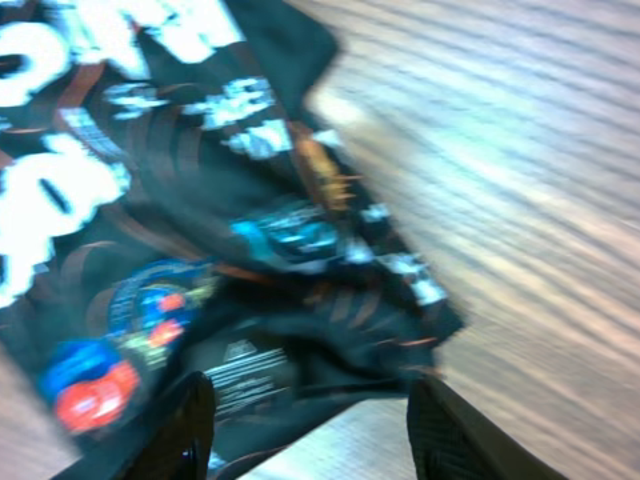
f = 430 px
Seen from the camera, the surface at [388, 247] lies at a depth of 7 in.
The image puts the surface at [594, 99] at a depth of 7 in.
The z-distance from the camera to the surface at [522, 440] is 7 in.
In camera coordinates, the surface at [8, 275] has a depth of 8 in.
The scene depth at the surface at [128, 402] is 8 in.
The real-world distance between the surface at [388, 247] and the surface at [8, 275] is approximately 7 in.
